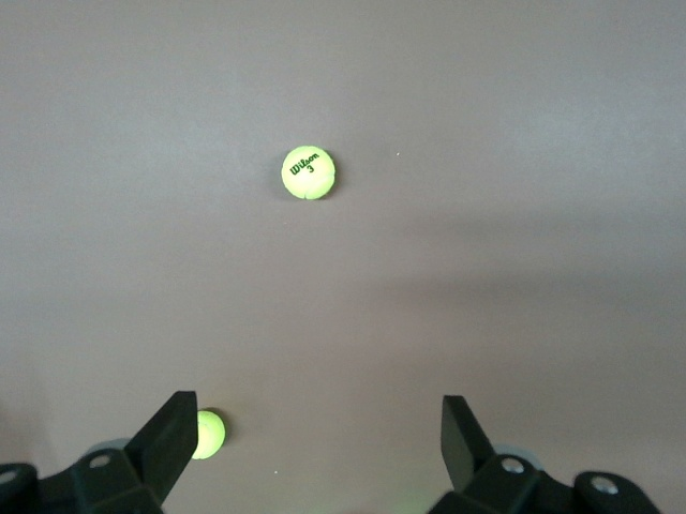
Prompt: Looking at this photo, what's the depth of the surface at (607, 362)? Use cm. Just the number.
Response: 62.0

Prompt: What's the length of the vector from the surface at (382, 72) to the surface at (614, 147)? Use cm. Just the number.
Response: 33.3

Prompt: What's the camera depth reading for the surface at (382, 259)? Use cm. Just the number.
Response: 59.8

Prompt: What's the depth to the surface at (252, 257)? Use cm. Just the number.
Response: 60.2

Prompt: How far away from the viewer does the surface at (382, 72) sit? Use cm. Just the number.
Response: 55.0

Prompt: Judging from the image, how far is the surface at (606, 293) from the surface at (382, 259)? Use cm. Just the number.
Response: 33.1

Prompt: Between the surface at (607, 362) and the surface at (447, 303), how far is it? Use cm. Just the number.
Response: 26.1

